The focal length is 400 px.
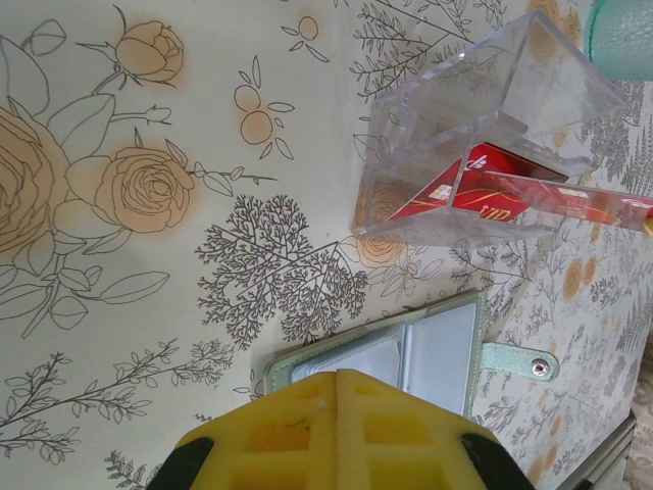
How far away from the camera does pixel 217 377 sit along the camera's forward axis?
0.149 metres

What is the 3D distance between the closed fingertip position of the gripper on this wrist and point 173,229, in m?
0.074

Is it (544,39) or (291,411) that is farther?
(544,39)

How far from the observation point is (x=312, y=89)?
0.151 meters

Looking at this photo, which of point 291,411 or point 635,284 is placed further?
point 635,284

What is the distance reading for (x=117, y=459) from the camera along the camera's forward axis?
0.131 metres

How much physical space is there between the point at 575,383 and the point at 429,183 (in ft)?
1.264

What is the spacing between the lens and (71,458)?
122 mm

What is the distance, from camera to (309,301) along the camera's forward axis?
16.9 centimetres

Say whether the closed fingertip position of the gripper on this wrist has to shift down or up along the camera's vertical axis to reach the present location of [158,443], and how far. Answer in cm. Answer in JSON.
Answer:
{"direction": "down", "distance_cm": 3.5}

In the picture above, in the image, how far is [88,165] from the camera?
11.0 centimetres

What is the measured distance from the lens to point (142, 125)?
0.117 metres

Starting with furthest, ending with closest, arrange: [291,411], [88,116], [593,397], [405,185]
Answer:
[593,397]
[405,185]
[88,116]
[291,411]

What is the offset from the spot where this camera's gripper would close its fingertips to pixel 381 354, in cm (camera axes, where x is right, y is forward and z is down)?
(2.2, 9.4, 1.7)

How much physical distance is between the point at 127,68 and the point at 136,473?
5.16 inches

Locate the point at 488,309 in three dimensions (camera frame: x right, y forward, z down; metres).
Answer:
(0.108, 0.269, 0.044)

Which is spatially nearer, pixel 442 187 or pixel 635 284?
pixel 442 187

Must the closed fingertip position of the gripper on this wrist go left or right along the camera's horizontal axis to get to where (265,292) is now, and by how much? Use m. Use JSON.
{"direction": "left", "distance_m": 0.027}

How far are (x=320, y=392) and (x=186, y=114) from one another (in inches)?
3.69

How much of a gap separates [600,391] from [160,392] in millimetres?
546

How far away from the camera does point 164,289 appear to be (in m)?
0.130

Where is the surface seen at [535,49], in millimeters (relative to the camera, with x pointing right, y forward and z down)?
(68, 130, -65)

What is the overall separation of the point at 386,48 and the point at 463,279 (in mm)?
140

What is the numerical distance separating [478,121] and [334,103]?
2.19 inches

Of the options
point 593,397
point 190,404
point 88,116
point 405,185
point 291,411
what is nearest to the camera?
point 291,411

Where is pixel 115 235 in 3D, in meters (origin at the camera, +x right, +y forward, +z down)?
(-0.064, 0.118, -0.003)

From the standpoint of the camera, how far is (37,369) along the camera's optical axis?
0.366 ft
